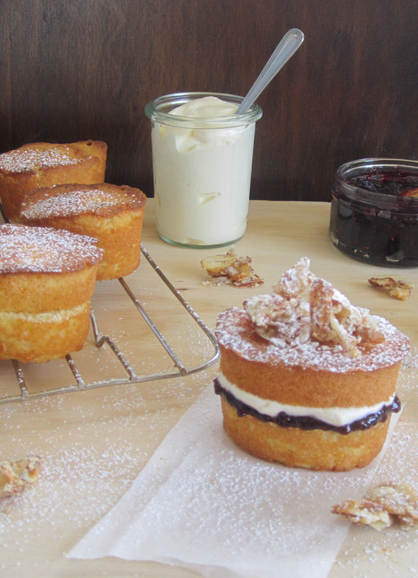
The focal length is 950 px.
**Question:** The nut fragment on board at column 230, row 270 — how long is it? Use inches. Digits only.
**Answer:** 1.5

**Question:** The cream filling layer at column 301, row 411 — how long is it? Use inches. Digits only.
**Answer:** 2.7

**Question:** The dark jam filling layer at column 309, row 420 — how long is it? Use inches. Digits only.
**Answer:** 2.9

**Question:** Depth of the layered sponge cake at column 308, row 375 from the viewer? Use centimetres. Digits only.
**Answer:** 37.6

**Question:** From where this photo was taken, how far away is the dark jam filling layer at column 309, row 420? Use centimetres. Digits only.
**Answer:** 38.5

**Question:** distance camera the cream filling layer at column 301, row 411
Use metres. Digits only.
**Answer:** 0.386

